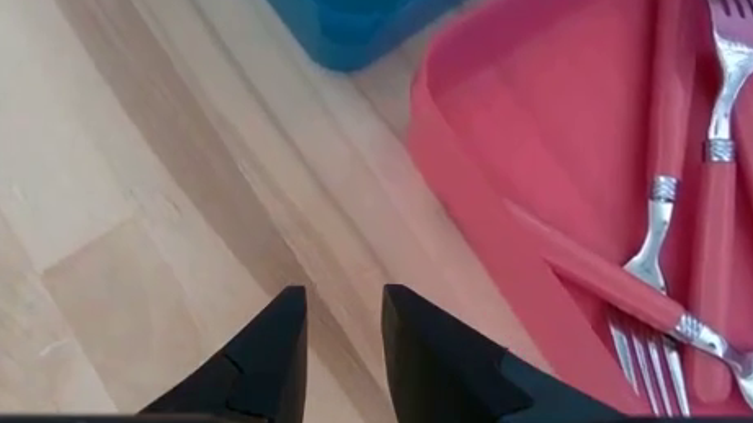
How deep is the red-handled forks near (706, 227) relative to the fingertips, in the gripper's pointing direction (centimeters)?

9.8 centimetres

what's the side-to-side gap from the fingers to the red-handled forks near (706, 227)
(in centimeters)

Right 15.0 centimetres

